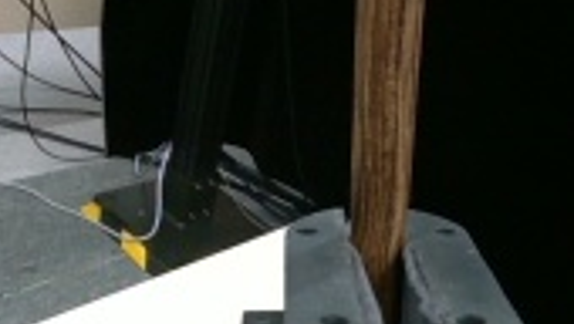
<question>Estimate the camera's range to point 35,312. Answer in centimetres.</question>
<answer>Around 136 centimetres</answer>
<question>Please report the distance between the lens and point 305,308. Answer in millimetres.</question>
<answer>Around 82 millimetres</answer>
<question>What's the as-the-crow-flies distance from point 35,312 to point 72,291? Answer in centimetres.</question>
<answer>Around 9 centimetres</answer>
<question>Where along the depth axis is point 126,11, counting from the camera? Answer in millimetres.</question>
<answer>Around 1465 millimetres</answer>
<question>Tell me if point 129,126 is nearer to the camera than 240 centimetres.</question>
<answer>Yes</answer>
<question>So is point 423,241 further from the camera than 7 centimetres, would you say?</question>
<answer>Yes</answer>
